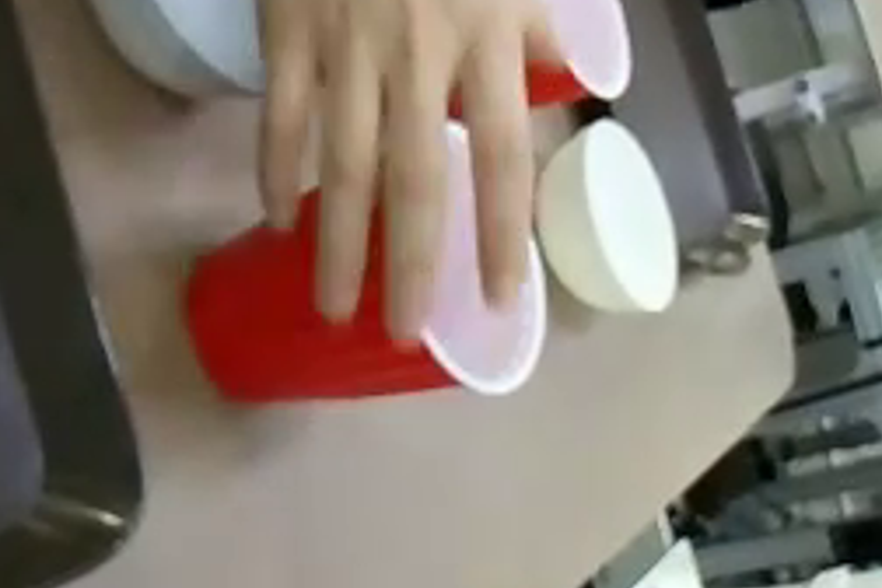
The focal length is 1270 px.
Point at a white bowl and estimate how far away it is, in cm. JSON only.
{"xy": [603, 211], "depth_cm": 67.5}
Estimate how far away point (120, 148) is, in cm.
45.7
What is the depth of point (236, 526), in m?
0.462
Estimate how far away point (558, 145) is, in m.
0.744
